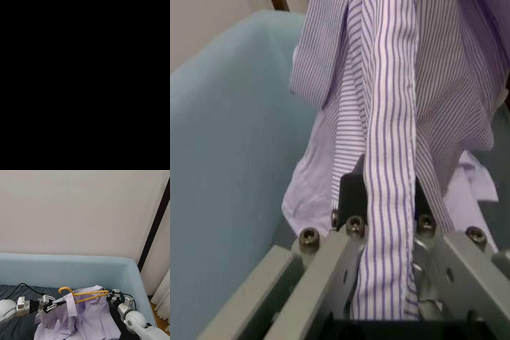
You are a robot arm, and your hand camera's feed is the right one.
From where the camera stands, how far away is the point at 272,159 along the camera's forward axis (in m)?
0.700

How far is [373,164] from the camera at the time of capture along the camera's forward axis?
0.103 meters

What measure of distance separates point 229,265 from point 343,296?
57.3 centimetres

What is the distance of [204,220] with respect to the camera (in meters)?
0.526

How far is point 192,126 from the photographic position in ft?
1.709

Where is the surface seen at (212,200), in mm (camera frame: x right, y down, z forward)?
(-293, 54, 545)

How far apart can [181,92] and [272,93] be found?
0.243 metres

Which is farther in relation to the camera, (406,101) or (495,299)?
(406,101)

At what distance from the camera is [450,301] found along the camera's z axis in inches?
3.29

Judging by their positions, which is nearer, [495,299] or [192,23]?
[495,299]

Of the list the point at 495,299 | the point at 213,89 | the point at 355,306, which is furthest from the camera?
the point at 213,89

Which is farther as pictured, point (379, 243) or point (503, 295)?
point (379, 243)

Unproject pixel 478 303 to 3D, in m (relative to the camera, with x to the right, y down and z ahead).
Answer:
(0.043, 0.031, 0.069)

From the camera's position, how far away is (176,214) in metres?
0.480

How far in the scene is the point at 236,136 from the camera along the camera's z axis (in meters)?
0.604

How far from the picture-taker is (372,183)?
0.336 feet

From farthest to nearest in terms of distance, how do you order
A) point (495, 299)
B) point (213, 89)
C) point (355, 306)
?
point (213, 89) > point (355, 306) > point (495, 299)

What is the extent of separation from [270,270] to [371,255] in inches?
1.57

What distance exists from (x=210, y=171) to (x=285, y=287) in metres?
0.543

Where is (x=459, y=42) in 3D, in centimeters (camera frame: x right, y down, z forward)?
(9.1, -7.3, 16.9)

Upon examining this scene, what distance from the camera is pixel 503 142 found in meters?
0.528

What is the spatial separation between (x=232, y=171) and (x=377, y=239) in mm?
571

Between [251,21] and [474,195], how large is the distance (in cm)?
68.9
